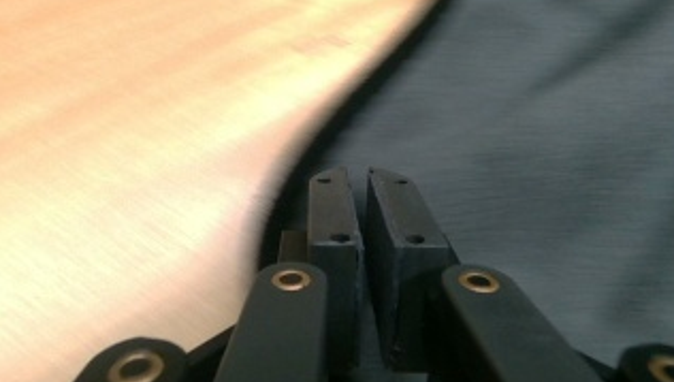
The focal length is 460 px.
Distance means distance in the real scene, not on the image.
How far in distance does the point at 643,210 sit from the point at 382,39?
9.5cm

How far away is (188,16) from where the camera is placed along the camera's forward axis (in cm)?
14.8

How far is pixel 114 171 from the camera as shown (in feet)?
0.390

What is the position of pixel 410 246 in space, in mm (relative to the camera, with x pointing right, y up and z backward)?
(12, -9, -77)

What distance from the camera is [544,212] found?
124 mm

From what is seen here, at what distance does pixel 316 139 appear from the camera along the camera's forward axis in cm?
13.7

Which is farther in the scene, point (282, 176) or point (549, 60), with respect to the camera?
point (549, 60)

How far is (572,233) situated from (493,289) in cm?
6.4

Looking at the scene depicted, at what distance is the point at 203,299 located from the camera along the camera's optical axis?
110 millimetres

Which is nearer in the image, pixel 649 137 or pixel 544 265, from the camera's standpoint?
pixel 544 265

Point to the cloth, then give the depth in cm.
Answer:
[589,105], 16.1 cm

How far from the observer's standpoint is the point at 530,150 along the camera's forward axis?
136 millimetres

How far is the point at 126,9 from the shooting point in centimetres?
14.3

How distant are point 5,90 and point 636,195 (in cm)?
18.2

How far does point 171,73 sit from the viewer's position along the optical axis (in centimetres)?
13.6

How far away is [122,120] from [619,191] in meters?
0.144

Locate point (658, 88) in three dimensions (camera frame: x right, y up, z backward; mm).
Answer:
(117, 37, -173)
